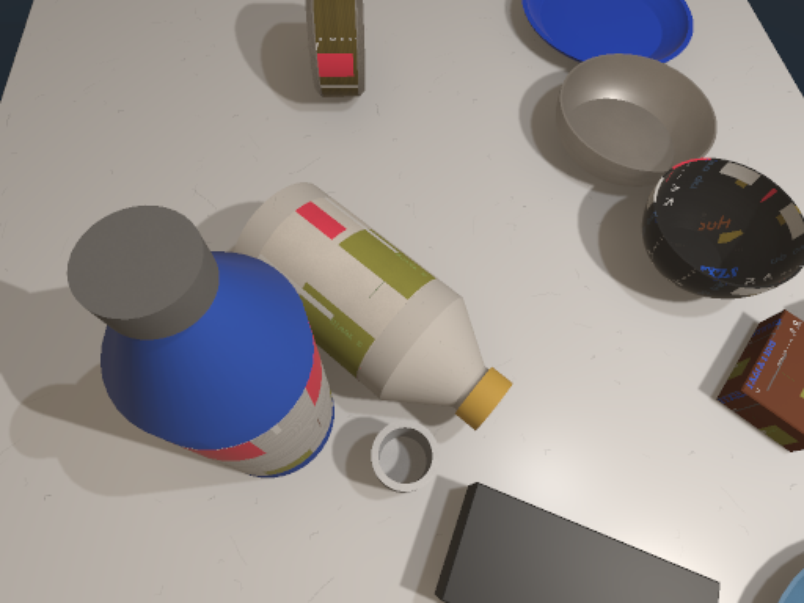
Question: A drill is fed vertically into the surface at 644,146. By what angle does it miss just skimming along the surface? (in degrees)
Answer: 90°

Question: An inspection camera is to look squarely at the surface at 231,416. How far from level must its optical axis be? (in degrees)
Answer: 30°

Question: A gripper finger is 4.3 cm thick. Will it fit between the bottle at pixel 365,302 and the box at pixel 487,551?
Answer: no

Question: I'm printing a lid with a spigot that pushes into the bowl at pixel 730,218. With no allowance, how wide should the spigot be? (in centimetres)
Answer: 8.6 cm

